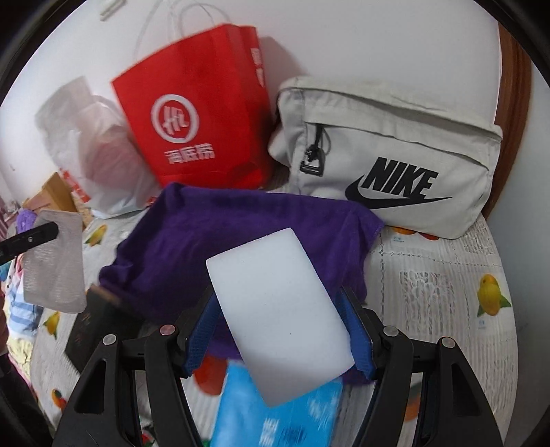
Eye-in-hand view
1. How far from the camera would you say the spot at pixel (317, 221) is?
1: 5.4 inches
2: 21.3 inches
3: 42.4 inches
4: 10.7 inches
4
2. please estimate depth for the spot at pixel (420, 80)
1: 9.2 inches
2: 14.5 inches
1
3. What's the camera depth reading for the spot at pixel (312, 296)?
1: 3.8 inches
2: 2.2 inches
1
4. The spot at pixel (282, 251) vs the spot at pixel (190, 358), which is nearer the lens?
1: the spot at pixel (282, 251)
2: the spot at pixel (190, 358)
2
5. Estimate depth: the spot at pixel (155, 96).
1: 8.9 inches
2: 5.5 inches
1
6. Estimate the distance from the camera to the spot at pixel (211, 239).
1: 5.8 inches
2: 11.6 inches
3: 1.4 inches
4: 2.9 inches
2
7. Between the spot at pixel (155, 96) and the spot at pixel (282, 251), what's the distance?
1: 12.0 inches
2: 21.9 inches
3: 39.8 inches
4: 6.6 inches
1
